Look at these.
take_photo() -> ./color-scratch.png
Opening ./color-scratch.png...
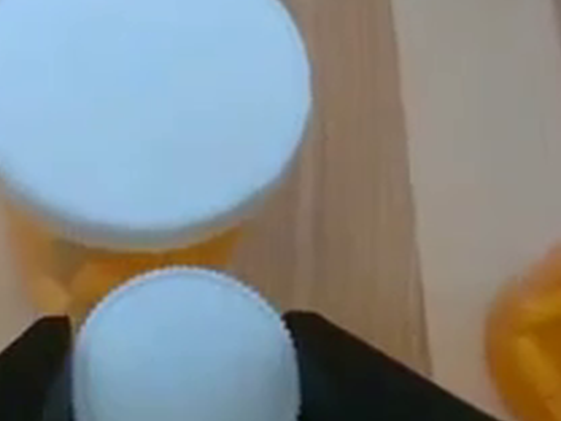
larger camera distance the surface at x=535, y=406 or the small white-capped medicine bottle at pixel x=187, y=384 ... the surface at x=535, y=406
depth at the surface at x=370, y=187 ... 18.6 cm
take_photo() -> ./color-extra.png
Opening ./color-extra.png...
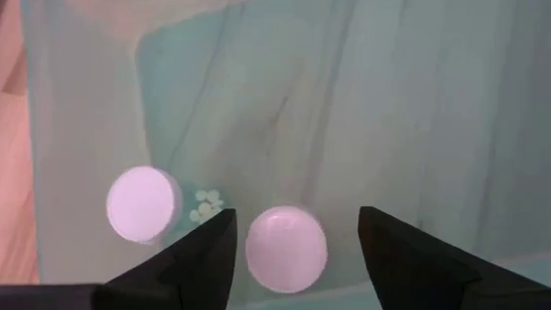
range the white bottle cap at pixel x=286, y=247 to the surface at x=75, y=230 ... 15.1 cm
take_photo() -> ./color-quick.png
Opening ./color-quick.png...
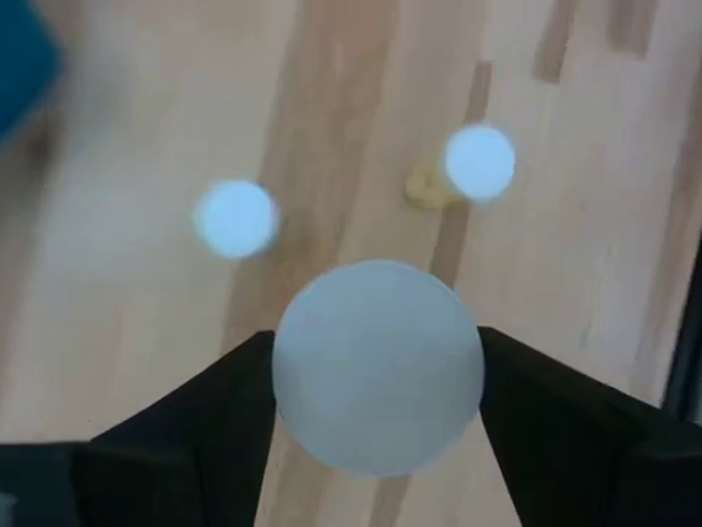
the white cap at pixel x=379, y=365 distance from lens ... 9.6 cm
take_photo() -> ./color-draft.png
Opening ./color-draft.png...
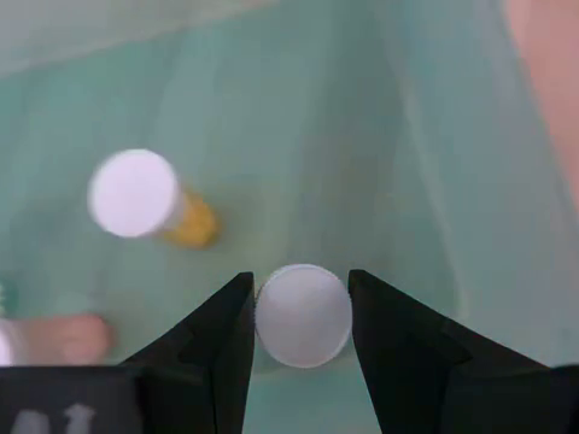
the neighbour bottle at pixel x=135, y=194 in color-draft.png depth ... 10.6 cm
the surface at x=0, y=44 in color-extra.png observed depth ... 21.8 cm
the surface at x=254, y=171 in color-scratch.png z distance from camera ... 10.7 cm
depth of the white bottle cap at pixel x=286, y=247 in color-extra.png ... 9.3 cm
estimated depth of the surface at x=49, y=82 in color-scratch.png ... 10.5 cm
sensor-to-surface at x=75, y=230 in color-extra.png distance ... 18.2 cm
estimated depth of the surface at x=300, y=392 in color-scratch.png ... 9.6 cm
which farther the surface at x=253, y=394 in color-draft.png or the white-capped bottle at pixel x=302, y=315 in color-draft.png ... the surface at x=253, y=394 in color-draft.png
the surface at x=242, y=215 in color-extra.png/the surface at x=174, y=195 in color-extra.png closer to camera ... the surface at x=174, y=195 in color-extra.png
